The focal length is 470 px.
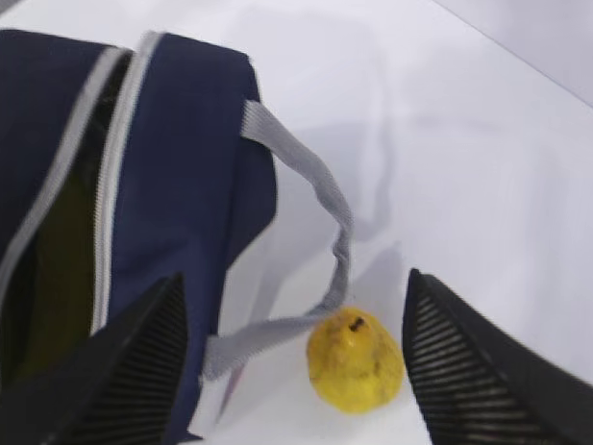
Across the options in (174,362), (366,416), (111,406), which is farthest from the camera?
(366,416)

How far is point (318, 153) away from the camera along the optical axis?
1.478 ft

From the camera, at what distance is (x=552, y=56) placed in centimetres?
44.2

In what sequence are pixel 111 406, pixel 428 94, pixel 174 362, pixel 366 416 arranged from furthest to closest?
pixel 428 94
pixel 366 416
pixel 174 362
pixel 111 406

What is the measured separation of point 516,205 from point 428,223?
0.250 ft

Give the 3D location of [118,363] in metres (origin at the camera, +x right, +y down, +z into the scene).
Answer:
(-0.030, 0.024, 0.081)

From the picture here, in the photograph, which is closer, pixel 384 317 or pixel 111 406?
pixel 111 406

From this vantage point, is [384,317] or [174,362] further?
[384,317]

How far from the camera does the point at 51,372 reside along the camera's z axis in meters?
0.078

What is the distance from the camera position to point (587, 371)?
35.7 centimetres

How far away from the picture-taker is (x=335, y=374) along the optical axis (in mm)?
312

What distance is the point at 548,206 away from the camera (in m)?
0.404

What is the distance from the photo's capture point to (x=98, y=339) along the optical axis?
0.287 feet

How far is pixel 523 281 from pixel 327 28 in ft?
1.046

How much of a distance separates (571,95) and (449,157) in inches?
5.06

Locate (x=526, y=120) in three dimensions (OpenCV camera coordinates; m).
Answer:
(0.211, -0.094, 0.434)

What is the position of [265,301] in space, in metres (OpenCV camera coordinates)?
(-0.026, 0.067, 0.405)

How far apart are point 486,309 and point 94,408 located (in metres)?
0.362

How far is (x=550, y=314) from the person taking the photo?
37.4cm

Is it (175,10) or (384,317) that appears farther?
(175,10)

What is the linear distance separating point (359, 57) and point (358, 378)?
12.73 inches

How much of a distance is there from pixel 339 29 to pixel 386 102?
106 millimetres

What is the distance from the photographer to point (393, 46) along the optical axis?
483mm
